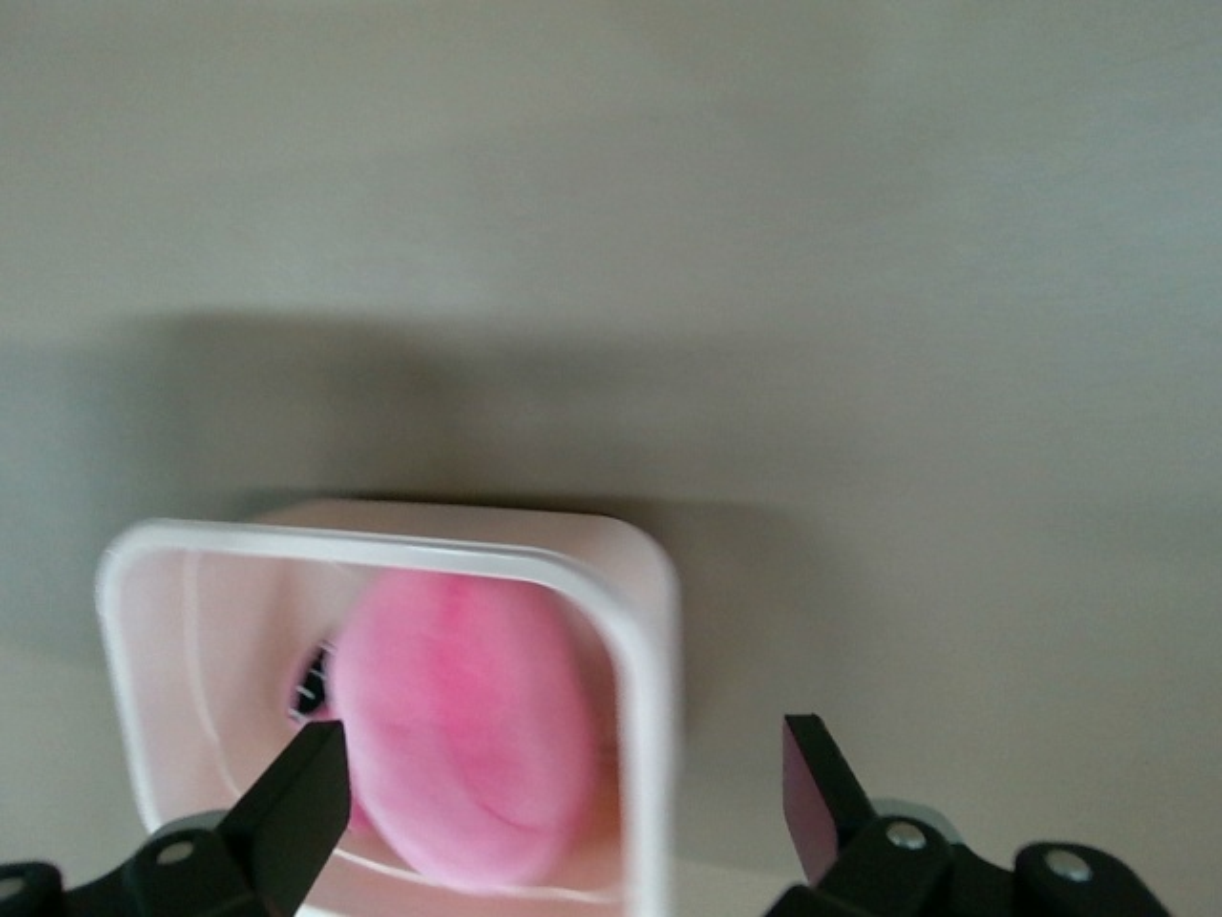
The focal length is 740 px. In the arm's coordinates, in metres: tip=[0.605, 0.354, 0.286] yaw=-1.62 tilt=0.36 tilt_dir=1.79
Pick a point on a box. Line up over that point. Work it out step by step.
Box: at (210, 606)
Where the gripper would land: (761, 468)
Gap right in the picture ≈ -0.326 m
Gap up in the picture ≈ -0.091 m
Picture right, in the arm's axes = (cos(yaw), sin(yaw)) = (cos(-1.62), sin(-1.62)) = (-0.049, -0.999)
Picture up, in the arm's axes = (-sin(yaw), cos(yaw)) = (0.999, -0.049)
Move = gap right * picture right + gap up * picture up = -0.326 * (-0.049, -0.999) + (-0.091) * (0.999, -0.049) = (-0.075, 0.330) m
Target = tip + move = (0.605, 0.354) + (-0.075, 0.330) = (0.530, 0.684) m
Length of the move = sqrt((-0.075)^2 + 0.330^2) = 0.338 m
Lined up to begin with (within 0.02 m)? 0.338 >= 0.02, so no
